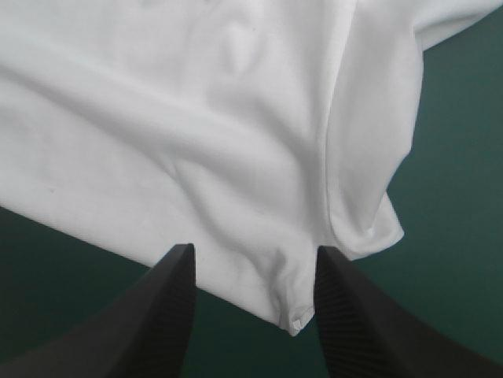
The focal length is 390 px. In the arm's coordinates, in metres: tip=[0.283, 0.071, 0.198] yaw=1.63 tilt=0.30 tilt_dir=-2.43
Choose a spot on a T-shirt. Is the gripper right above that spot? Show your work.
T-shirt: pixel (197, 118)
Going straight down, the gripper lands at: (287, 200)
Offset right in the picture ≈ -0.058 m
Offset up in the picture ≈ 0.049 m
Picture right, in the arm's axes = (cos(yaw), sin(yaw)) = (cos(1.63), sin(1.63)) = (-0.059, 0.998)
Picture up, in the arm's axes = (-sin(yaw), cos(yaw)) = (-0.998, -0.059)
Move = offset right · picture right + offset up · picture up = -0.058 · (-0.059, 0.998) + 0.049 · (-0.998, -0.059) = (-0.045, -0.061) m
Target = tip + move = (0.283, 0.071) + (-0.045, -0.061) = (0.238, 0.010) m
Length of the move = √((-0.045)² + (-0.061)²) = 0.076 m
Lined up (within 0.02 m)? 0.076 ≥ 0.02, so no
